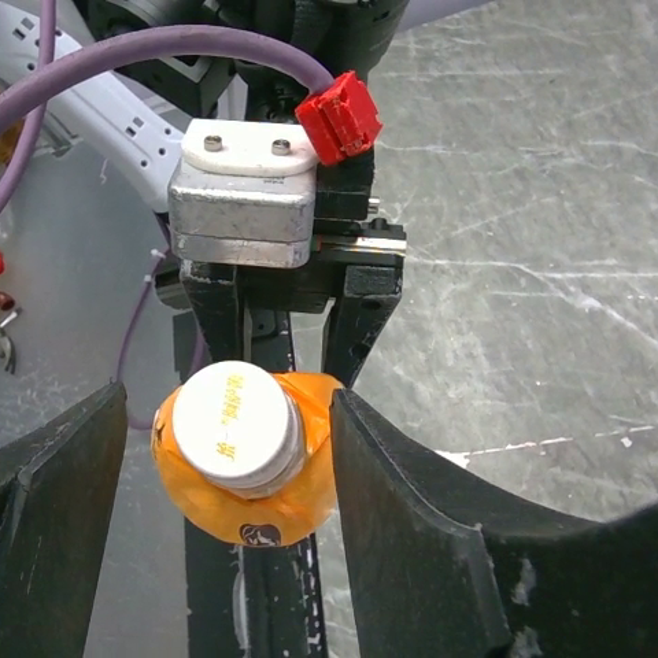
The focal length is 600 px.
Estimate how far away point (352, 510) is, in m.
0.11
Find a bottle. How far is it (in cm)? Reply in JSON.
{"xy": [243, 458], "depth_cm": 14.2}
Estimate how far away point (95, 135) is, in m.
0.47
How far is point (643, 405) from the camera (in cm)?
46.4
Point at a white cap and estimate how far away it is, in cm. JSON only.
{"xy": [235, 417], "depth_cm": 14.5}
